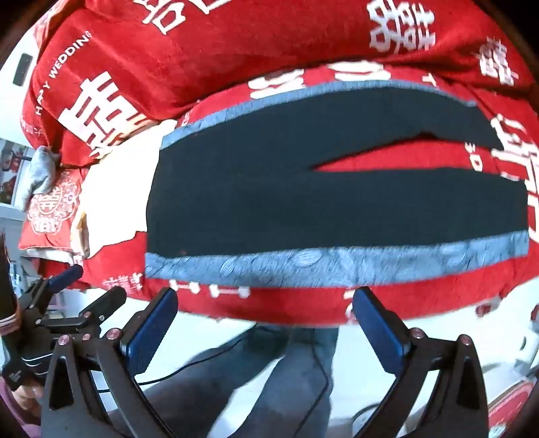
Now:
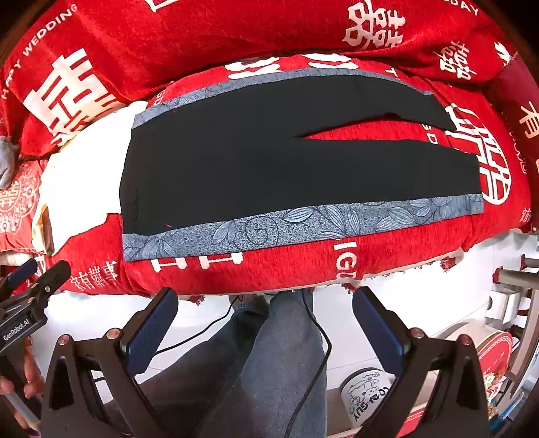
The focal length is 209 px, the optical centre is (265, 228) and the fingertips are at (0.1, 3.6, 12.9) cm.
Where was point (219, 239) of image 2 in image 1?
[226, 273]
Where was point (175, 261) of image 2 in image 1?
[189, 286]
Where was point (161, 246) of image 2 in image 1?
[176, 270]
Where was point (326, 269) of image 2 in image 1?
[334, 316]
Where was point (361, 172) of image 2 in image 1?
[384, 210]
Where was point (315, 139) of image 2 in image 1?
[333, 169]
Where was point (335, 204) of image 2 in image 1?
[349, 248]
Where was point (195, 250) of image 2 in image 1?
[205, 279]
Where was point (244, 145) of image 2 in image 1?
[256, 175]
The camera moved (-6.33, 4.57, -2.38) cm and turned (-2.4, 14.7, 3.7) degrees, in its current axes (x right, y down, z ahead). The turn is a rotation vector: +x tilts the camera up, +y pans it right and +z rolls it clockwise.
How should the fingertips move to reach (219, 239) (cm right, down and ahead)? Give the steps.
Same point in image 1: (226, 273)
Lens distortion: small
Corrected for the turn = (226, 273) rotated by (2.4, -14.7, -3.7) degrees = (170, 272)
Shift in x = 170 - 219 = -49 px
Pixels from centre = 170 - 265 = -95 px
Depth = (focal length × move right - pixels from centre × move ahead) / shift = (209 × (-6.33) - (-95) × (-2.38)) / (-49) = (-1322.97 - 226.1) / (-49) = -1549.07 / (-49) = 31.6 cm
Right of the camera = (x - centre x) × depth / focal length = (219 - 265) × 31.6 / 209 = -7.0 cm
Down from the camera = (y - centre y) × depth / focal length = (239 - 228) × 31.6 / 209 = 1.7 cm
Offset = (right, down, depth) - fingertips = (-7.0, 1.7, 31.6) - (0.1, 3.6, 12.9) = (-7.1, -1.9, 18.7) cm
Between the fingers? no
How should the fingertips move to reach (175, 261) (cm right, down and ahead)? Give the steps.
Same point in image 1: (189, 286)
Lens distortion: small
Corrected for the turn = (189, 286) rotated by (2.4, -14.7, -3.7) degrees = (126, 291)
Shift in x = 126 - 175 = -49 px
Pixels from centre = 126 - 265 = -139 px
Depth = (focal length × move right - pixels from centre × move ahead) / shift = (209 × (-6.33) - (-139) × (-2.38)) / (-49) = (-1322.97 - 330.82) / (-49) = -1653.79 / (-49) = 33.8 cm
Right of the camera ≈ -15.7 cm
Down from the camera ≈ 5.8 cm
Offset = (right, down, depth) - fingertips = (-15.7, 5.8, 33.8) - (0.1, 3.6, 12.9) = (-15.8, 2.2, 20.9) cm
Between the fingers? no
